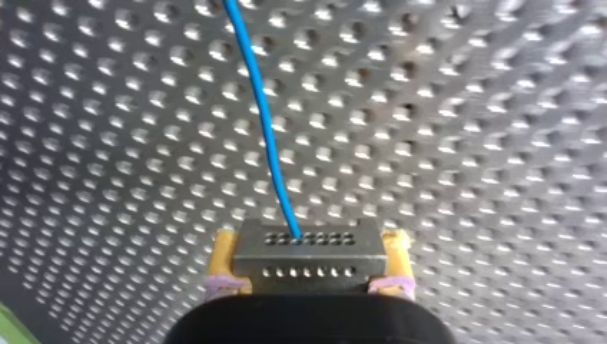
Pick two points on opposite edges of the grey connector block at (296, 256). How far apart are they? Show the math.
Physical size ≈ 3.9 cm
Edge pixels: (234, 256), (385, 256)
Size in the image = 385 − 234 = 151 px
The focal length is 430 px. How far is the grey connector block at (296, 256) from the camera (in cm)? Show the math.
Distance = focal length × physical size / size in the image = 430 × 3.9 / 151 = 11.1 cm
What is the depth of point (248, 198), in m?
0.252
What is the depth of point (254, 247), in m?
0.115
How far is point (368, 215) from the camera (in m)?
0.243
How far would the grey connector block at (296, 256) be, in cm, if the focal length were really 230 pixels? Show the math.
Distance = focal length × physical size / size in the image = 230 × 3.9 / 151 = 5.9 cm
